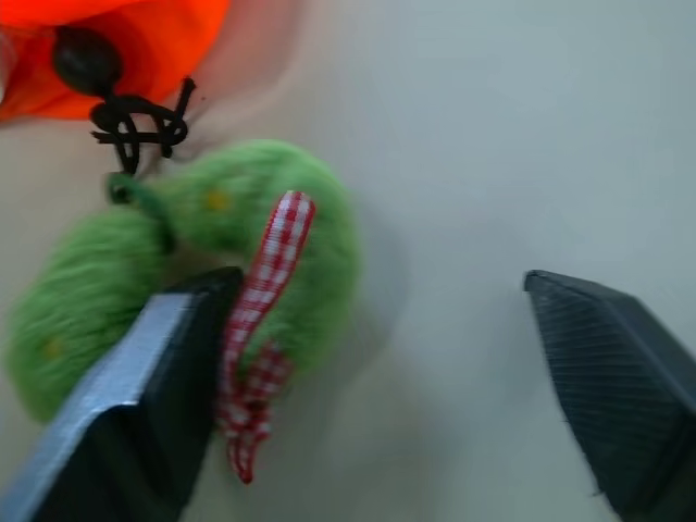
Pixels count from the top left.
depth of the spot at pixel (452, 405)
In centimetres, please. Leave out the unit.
10
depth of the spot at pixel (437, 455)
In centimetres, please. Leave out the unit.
9
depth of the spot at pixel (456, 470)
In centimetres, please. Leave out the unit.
9
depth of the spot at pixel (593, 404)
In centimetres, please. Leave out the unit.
8
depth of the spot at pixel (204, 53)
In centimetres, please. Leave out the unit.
13
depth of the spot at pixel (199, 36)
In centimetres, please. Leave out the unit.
13
